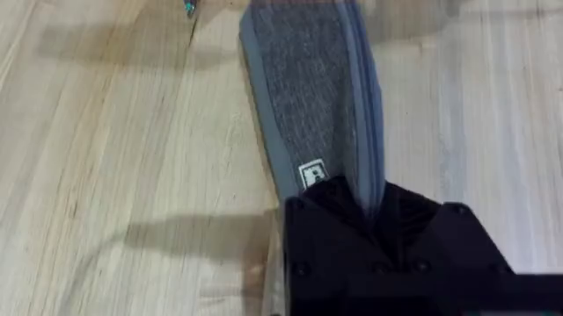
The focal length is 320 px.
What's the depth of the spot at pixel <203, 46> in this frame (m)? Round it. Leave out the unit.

0.28

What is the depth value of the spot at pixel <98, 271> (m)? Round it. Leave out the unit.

0.23

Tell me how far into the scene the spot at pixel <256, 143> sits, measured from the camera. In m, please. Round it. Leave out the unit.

0.26

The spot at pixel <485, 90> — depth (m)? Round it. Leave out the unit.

0.30

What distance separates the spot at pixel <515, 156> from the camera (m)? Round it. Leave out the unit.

0.28

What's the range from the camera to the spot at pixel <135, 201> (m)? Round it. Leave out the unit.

0.24

